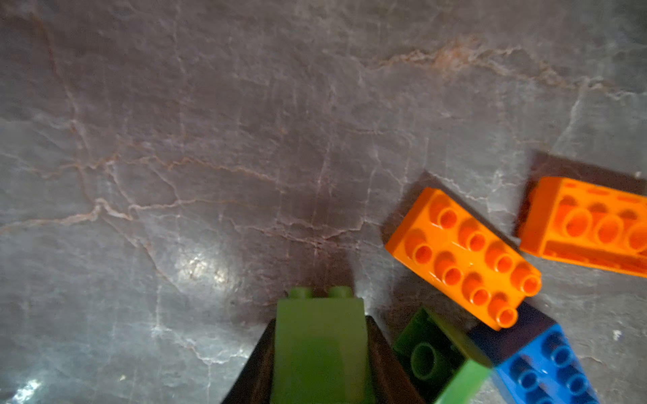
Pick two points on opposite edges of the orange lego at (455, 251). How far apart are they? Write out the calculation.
Physical size ≈ 6.6 cm
Edges: (406, 215), (521, 301)
Apparent size = √((521 − 406)² + (301 − 215)²) = 144 px
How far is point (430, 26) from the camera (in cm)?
9.1
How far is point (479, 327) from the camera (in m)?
0.112
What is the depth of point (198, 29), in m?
0.084
